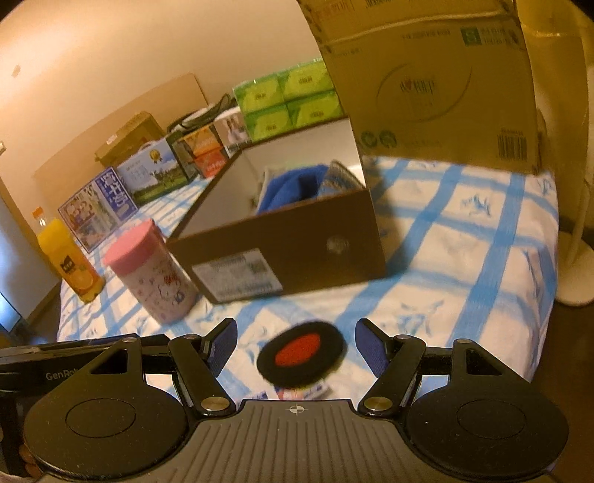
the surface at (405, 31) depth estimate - 31.4 centimetres
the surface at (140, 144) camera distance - 134.6 centimetres
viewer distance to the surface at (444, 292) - 26.1 centimetres
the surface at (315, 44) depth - 96.0 centimetres
